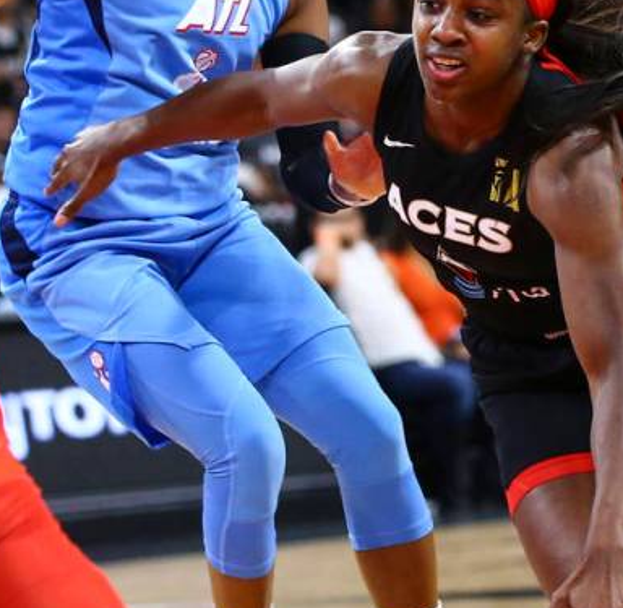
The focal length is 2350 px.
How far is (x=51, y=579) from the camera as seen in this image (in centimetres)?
294

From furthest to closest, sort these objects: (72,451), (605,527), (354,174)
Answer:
(72,451) > (354,174) > (605,527)

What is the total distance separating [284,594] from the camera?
374 inches

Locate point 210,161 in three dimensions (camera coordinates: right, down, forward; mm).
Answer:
(-221, -311, 5132)

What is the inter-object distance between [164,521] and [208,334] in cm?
684

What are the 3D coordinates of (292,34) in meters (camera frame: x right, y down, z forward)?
(-0.04, -0.61, 5.32)

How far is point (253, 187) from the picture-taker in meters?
12.6

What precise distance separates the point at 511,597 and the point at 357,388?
13.2 feet

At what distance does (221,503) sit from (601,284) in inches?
46.4

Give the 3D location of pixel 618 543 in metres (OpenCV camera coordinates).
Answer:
(0.50, 0.39, 3.79)

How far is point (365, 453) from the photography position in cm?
490

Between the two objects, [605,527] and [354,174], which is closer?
[605,527]

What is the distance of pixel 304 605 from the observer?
9065 millimetres

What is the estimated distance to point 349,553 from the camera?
1088 cm

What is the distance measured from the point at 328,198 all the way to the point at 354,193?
0.55ft

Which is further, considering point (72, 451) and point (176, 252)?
point (72, 451)

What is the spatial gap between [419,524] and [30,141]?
1.19 m

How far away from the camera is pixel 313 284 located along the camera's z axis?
5165 millimetres

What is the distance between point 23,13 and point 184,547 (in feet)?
12.7

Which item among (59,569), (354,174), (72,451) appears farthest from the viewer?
(72,451)

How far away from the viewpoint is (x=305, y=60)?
466 cm

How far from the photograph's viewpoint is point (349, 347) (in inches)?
197
